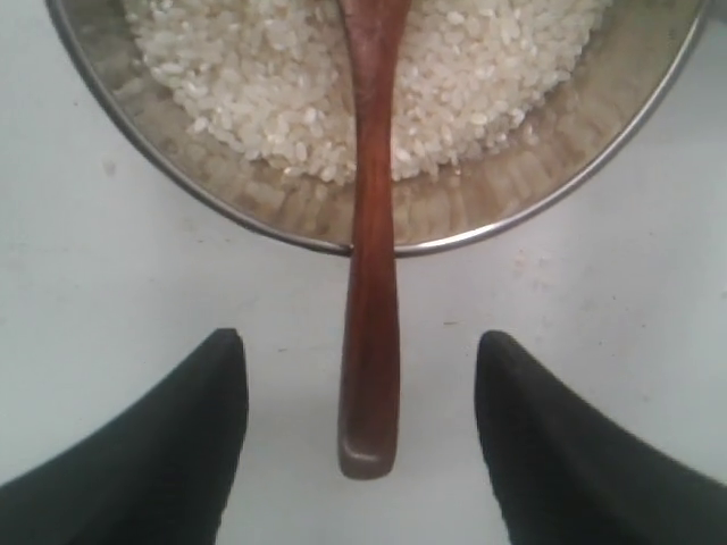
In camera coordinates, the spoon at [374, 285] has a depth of 13.2 centimeters.
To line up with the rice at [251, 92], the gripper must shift left.
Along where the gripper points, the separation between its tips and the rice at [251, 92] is 4.1 centimeters.
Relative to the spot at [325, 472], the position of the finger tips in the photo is higher.
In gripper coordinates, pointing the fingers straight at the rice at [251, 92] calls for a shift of 2.6 centimeters left and 5.9 centimeters up.
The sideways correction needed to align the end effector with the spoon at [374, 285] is 0.4 centimeters right.
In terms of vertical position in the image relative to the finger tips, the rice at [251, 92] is further up.
